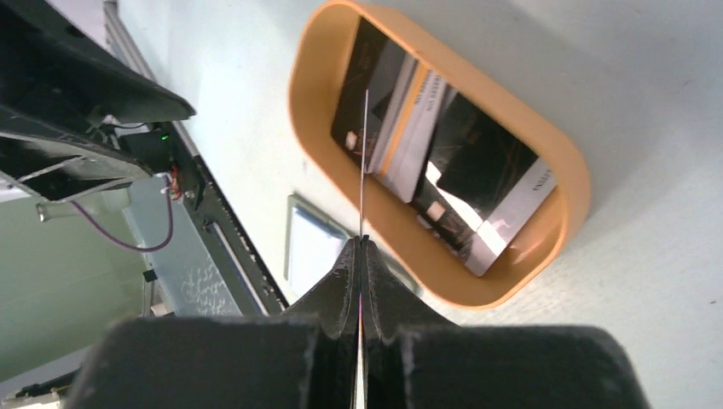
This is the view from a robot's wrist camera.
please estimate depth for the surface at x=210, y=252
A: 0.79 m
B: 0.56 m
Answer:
B: 0.56 m
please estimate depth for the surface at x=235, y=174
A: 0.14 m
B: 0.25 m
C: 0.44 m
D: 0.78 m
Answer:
C: 0.44 m
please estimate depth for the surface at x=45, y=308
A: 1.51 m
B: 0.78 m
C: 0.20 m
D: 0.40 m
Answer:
A: 1.51 m
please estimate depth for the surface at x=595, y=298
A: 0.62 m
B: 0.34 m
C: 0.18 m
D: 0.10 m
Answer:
C: 0.18 m
